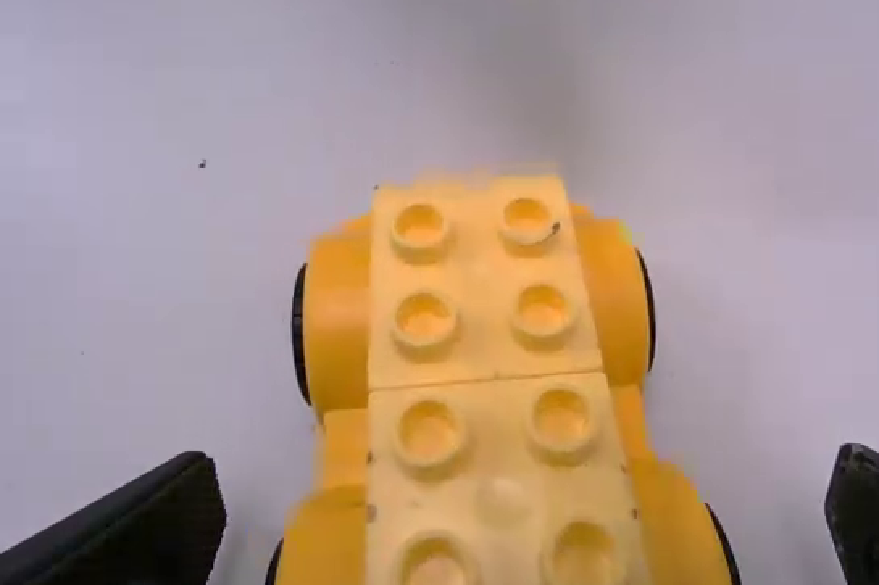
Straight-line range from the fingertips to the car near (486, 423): 2.0 cm.
